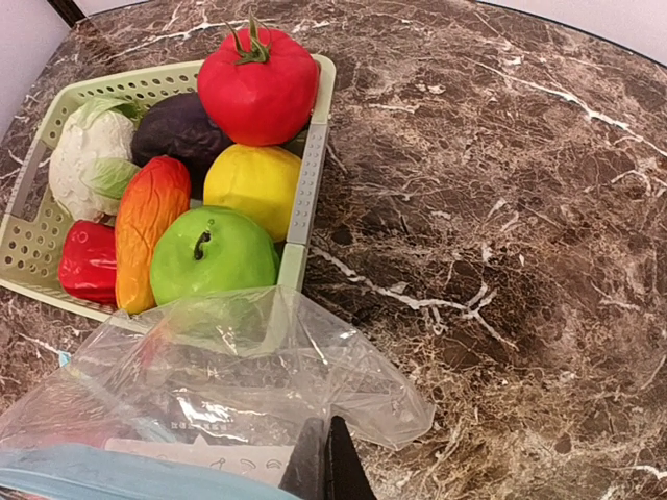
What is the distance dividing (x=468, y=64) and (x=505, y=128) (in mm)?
86

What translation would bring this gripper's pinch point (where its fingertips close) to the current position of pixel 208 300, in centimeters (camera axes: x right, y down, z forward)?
(-5.8, -2.7, 7.8)

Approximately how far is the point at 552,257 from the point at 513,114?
0.464 ft

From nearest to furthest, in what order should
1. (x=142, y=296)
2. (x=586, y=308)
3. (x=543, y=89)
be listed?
(x=142, y=296), (x=586, y=308), (x=543, y=89)

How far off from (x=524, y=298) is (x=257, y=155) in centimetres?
22.1

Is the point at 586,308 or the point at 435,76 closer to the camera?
the point at 586,308

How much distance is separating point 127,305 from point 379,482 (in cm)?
21.3

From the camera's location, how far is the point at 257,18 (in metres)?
0.372

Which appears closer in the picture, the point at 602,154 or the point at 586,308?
the point at 586,308

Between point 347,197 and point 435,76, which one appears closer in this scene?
point 347,197

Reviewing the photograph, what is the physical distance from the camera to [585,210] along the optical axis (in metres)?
0.255

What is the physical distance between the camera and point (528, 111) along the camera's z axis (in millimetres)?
288

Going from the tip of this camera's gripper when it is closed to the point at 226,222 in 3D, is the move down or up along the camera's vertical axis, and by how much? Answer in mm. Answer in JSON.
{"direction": "up", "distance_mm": 67}

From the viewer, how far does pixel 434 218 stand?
273 mm

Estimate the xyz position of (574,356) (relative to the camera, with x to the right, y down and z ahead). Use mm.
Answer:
(197, 83, 225)

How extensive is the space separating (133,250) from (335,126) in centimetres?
20.1

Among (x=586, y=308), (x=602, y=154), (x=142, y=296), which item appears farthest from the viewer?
(x=602, y=154)

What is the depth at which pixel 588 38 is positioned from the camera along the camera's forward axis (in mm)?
308

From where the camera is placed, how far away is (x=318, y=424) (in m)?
0.086

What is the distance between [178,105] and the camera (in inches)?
9.76

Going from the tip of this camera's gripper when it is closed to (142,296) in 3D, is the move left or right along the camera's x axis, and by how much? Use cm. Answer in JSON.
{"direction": "left", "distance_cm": 11.1}

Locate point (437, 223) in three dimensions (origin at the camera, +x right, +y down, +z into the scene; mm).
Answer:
(89, -22, 271)

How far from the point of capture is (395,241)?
0.892 ft

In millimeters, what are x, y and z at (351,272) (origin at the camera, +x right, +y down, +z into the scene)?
(21, 16, 270)

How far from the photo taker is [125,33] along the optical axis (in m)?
0.418

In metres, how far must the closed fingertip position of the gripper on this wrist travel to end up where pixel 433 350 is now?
0.172

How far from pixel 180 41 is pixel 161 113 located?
218mm
